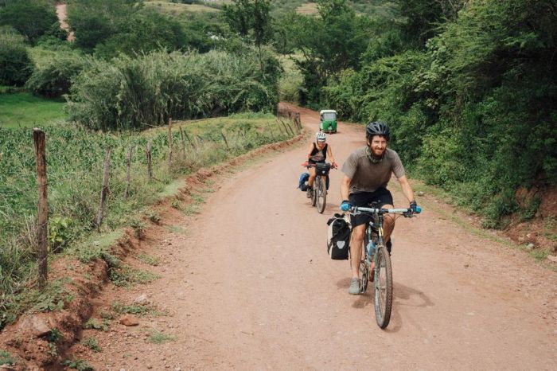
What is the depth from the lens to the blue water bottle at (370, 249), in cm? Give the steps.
Edges: (372, 241), (368, 255)
Actual size across the line of sight: about 19.1 cm
Size in pixels = sqrt((372 - 368)^2 + (255 - 241)^2) = 15 px
Focal length: about 460 px
Depth = focal length * actual size / size in pixels = 460 * 19.1 / 15 = 585.7 cm
